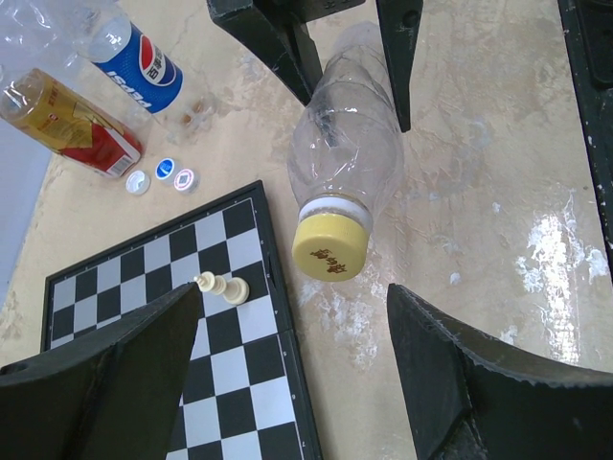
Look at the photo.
- For the yellow cap at (330, 241), the stationary target, which direction must the Pepsi bottle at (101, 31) be moved horizontally in the image?
- Right
- Against the yellow cap at (330, 241), is the Pepsi bottle nearer to or farther from the camera? Reply closer or farther.
- Farther
- Is the yellow cap at (330, 241) slimmer than 0.01 m? Write 1 for yes and 0 for no.
- 0
